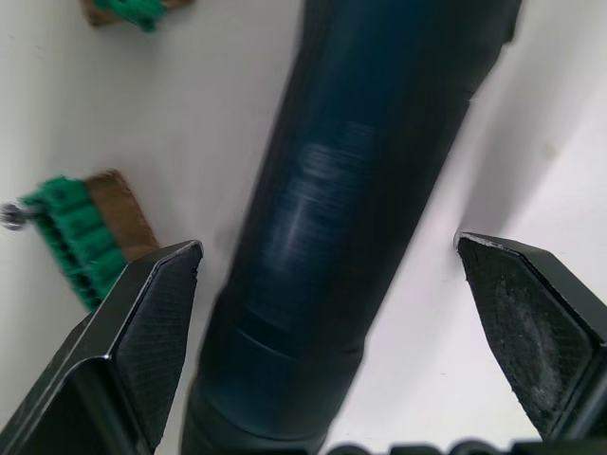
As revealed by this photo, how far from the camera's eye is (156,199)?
10.9 cm

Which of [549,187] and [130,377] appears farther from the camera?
[549,187]

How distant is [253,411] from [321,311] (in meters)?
0.03

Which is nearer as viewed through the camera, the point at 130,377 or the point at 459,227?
the point at 130,377

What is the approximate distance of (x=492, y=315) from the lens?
0.09 meters

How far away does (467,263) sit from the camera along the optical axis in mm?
93

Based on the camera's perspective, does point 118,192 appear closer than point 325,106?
No

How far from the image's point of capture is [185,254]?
0.294ft

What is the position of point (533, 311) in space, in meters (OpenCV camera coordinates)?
(0.044, 0.016, 0.070)

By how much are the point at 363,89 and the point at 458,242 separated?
5.5 cm

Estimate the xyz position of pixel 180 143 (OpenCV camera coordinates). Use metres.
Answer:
(-0.034, -0.023, 0.103)

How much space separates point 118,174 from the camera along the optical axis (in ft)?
0.35

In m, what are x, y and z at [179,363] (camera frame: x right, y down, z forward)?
(-0.027, 0.031, 0.082)

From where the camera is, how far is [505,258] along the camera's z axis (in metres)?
0.08

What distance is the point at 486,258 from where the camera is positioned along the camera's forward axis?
87 mm

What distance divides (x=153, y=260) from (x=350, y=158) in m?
0.05

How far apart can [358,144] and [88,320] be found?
57 mm

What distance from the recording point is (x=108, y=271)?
0.338 ft

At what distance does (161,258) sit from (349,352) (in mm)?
47

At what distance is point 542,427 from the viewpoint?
0.07 m
